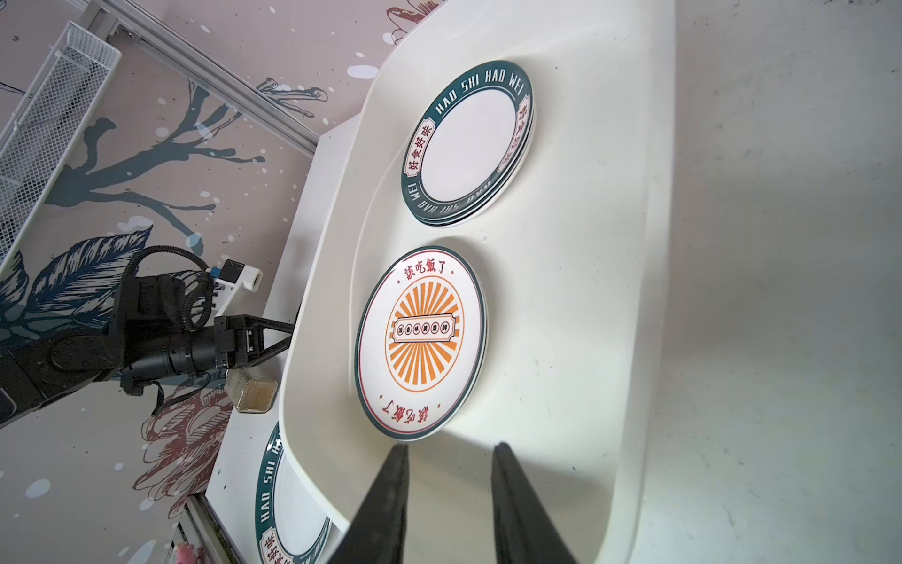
For someone facing the lens head-on, which arm, right or left, would have to reach across their body to touch the green-rimmed plate at pixel <278, 493>?
=> left
Before grasping, the arm should get the green-rimmed plate at pixel <278, 493> into the image centre. Should the camera yaw left or right?
=> left
